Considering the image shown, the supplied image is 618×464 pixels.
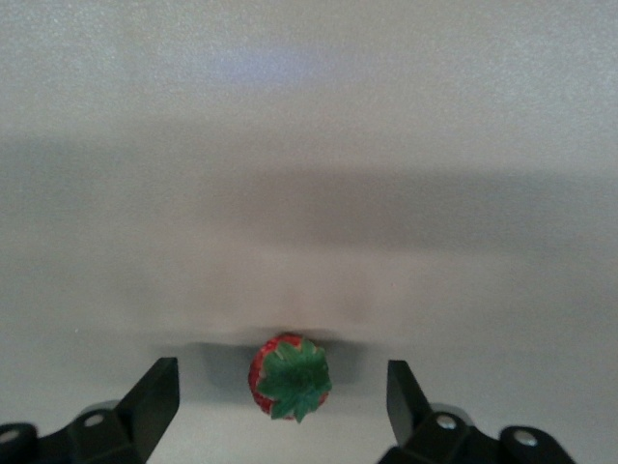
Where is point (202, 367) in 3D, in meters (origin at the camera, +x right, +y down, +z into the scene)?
(-0.047, 0.057, 0.159)

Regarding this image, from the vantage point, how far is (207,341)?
6.12 inches

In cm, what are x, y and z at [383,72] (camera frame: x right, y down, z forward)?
(2.5, -5.5, 12.7)

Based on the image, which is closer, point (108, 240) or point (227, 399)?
point (108, 240)

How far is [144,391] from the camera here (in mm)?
123

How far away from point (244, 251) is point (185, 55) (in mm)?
71

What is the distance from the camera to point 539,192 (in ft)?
0.46

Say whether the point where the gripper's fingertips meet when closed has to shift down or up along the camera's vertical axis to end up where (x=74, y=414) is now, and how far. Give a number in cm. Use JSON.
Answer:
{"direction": "down", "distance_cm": 2.1}

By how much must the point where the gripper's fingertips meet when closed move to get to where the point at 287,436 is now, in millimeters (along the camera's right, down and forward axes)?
(0, 33, 6)

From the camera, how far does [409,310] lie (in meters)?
0.15

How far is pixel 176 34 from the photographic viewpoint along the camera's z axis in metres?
0.12

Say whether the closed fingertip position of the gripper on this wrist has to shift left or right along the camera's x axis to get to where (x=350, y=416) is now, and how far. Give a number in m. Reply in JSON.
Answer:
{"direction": "right", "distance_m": 0.028}

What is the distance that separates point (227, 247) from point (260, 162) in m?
0.04

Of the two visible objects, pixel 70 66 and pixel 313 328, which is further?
pixel 313 328

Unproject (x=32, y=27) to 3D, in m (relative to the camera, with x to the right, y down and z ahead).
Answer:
(-0.091, -0.067, 0.121)

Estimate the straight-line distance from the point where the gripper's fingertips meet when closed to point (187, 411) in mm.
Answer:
48

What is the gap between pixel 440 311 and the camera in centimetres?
15.3

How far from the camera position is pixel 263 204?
139 millimetres

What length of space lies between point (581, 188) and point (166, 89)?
15.5 cm

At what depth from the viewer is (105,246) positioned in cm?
14.3

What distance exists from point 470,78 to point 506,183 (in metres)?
0.04

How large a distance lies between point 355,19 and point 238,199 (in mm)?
73

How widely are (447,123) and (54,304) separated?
6.58 inches

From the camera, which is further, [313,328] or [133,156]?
[313,328]

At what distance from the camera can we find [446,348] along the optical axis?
6.23 inches
